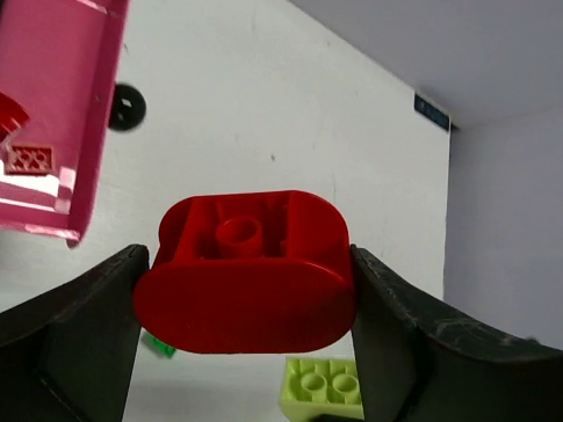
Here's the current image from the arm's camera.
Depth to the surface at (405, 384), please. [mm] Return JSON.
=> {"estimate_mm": 85}
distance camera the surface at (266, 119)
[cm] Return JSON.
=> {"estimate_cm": 55.4}
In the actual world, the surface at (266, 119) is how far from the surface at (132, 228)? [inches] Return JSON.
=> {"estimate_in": 8.5}
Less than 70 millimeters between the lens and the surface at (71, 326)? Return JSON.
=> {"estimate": false}
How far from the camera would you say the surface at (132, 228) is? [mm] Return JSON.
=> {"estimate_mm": 433}
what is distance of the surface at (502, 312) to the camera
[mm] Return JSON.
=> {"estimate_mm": 750}
